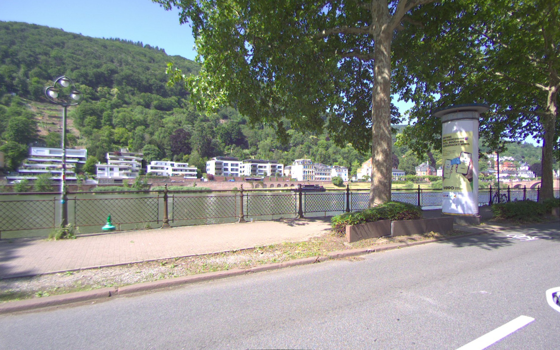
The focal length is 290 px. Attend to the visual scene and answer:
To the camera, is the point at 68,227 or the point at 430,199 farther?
the point at 430,199

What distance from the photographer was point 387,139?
8942mm

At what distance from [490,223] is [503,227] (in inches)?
15.0

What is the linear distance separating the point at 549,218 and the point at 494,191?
6439 millimetres

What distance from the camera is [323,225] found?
9064 mm

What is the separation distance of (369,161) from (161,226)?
22.1 ft

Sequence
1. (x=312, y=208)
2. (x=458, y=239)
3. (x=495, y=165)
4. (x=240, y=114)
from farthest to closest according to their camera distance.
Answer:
(x=495, y=165)
(x=312, y=208)
(x=240, y=114)
(x=458, y=239)

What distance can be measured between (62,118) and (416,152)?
74.8 feet

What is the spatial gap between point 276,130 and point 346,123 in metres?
7.25

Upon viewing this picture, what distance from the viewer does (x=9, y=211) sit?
7081 mm

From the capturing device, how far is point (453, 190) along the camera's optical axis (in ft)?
35.6

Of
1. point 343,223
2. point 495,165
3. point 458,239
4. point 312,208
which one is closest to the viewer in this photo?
point 343,223

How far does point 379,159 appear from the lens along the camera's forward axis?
887cm

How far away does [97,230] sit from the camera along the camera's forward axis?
25.9 feet

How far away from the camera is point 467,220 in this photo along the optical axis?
34.9 feet

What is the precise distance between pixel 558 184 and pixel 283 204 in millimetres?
28160

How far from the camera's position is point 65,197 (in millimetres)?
7559

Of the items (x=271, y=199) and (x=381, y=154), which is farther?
(x=271, y=199)

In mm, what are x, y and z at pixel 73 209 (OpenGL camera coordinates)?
(-5603, -844, -7730)

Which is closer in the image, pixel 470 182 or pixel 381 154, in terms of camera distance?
pixel 381 154

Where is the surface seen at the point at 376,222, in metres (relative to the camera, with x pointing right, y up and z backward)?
(2.50, -1.17, -7.64)

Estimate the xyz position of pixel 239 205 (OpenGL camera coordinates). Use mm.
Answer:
(-1463, -936, -9969)

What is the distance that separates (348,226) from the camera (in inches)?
282
